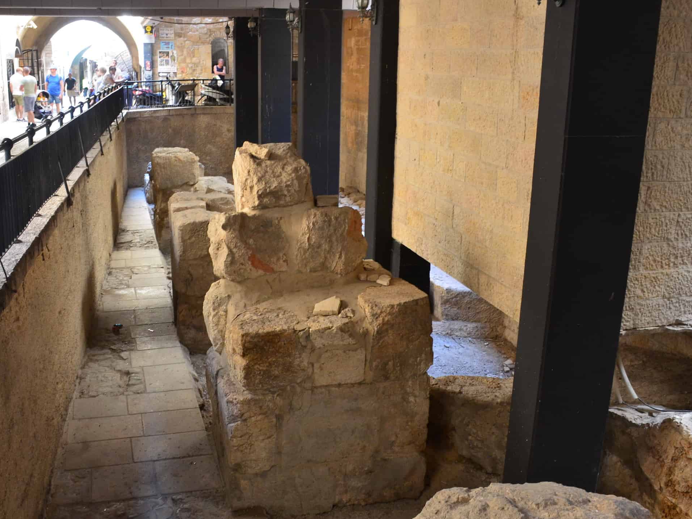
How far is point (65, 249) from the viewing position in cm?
642

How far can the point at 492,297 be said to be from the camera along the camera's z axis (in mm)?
4611

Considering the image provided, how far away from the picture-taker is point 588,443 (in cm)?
409

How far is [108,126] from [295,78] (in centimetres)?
438

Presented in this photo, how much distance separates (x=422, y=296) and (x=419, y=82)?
6.02 ft

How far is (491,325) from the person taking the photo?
29.9 feet

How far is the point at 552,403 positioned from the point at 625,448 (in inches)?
33.3

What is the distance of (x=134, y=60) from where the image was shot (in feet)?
114

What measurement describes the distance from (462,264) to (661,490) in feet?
5.83

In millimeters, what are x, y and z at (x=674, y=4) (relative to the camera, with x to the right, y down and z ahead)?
(1654, -1283, 3800)

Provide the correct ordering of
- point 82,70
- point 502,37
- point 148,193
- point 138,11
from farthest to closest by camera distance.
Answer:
1. point 82,70
2. point 148,193
3. point 138,11
4. point 502,37

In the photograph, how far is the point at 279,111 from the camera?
36.1 feet

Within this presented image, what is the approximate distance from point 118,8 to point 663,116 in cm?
1149

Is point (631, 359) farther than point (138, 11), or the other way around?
point (138, 11)

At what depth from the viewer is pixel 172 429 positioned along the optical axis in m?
5.98

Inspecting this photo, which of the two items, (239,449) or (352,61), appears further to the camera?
(352,61)

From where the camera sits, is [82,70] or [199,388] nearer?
[199,388]

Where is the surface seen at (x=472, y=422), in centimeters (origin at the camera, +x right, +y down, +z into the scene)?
(85, 110, 506)

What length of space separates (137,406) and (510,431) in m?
3.49

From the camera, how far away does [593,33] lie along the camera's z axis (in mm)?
3429

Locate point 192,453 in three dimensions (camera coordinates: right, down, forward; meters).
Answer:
(-1.16, 1.47, 5.60)

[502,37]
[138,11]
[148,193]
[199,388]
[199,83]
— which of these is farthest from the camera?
[199,83]

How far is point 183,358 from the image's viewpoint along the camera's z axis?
7573 mm
